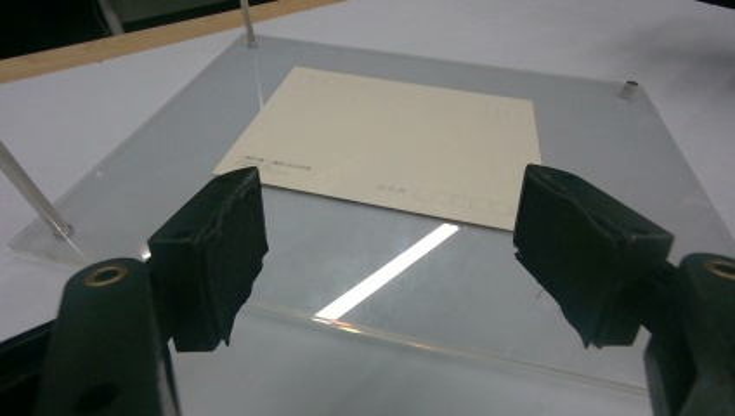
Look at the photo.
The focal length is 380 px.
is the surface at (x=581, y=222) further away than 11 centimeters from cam no
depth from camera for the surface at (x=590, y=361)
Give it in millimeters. about 144 millimeters
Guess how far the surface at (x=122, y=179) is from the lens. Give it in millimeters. about 206 millimeters
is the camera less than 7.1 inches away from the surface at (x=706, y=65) no
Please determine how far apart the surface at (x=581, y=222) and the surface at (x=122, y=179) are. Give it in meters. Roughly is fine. about 0.22 meters
